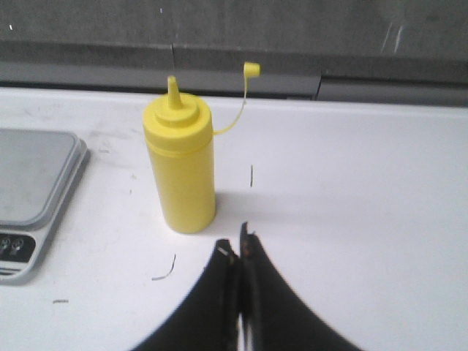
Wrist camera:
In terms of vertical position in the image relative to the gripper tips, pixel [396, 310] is further down.
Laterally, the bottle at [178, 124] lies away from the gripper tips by 0.049 meters left.
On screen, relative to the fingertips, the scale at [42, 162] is higher.
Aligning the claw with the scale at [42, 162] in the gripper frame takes 0.232 meters left and 0.077 meters down.
